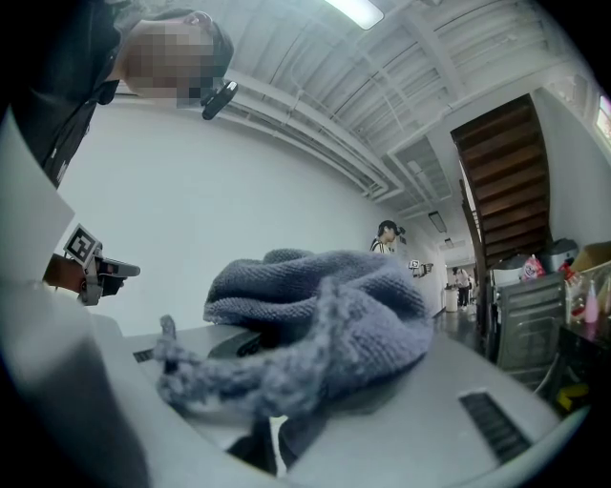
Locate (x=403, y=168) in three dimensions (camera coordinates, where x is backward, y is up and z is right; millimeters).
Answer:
(-1473, 901, 1140)

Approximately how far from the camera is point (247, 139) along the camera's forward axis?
1.144 meters

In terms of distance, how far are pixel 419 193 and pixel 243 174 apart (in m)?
2.479

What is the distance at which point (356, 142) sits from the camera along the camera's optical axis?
121.7 cm

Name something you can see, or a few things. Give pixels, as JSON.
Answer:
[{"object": "cloth", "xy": [314, 314]}]

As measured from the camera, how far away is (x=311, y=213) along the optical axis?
135.1 centimetres

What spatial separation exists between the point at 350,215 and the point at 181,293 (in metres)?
1.736

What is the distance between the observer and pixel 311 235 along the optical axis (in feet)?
4.227

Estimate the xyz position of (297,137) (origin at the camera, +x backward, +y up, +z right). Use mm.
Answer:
(-1392, 1155, -143)

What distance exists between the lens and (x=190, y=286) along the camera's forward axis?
689 millimetres

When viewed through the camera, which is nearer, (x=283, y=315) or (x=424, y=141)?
(x=283, y=315)

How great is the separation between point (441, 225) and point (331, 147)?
315.6cm

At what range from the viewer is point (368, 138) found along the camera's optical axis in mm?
1453

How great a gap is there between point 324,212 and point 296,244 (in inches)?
19.47

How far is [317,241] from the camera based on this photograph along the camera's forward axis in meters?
1.306

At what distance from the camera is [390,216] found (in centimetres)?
235.8

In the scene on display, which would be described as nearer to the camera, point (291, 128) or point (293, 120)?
point (293, 120)

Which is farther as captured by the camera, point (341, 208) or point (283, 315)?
point (341, 208)
